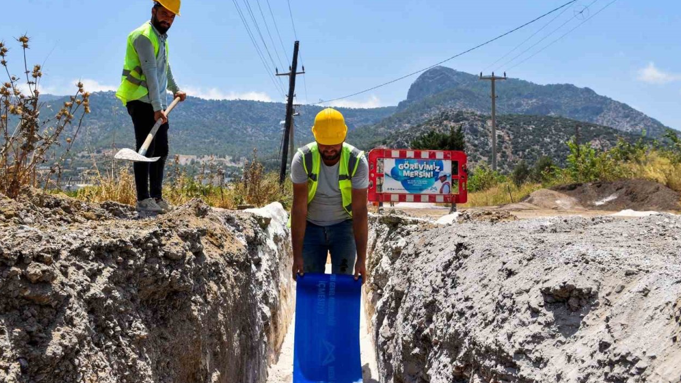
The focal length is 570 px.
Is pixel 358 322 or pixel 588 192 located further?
pixel 588 192

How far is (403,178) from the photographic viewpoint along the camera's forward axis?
11.1 meters

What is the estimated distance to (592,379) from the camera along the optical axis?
206cm

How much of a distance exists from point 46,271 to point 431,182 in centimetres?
933

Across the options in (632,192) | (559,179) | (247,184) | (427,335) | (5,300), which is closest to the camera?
(5,300)

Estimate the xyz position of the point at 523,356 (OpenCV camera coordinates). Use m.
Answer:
(0.82, 0.74, 2.54)

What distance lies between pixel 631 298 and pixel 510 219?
4.62 metres

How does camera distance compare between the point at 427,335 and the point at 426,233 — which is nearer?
the point at 427,335

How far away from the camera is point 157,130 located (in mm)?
4864

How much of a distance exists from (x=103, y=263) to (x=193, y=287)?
0.83m

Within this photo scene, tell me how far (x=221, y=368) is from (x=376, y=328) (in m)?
2.57

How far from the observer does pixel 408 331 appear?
14.0 feet

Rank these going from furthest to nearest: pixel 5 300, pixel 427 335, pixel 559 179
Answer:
pixel 559 179
pixel 427 335
pixel 5 300

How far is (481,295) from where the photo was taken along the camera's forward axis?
327 centimetres

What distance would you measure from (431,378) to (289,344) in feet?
13.0

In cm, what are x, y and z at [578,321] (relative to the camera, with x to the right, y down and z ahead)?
(104, 57, 247)

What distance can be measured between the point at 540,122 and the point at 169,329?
72.8 metres

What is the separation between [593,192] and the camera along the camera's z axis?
61.2 ft

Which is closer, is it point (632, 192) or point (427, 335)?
point (427, 335)

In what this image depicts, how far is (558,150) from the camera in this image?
59.0m

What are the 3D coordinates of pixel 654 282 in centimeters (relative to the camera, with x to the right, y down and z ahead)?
(127, 37, 229)

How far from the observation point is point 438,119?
7107 centimetres

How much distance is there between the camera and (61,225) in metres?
3.43
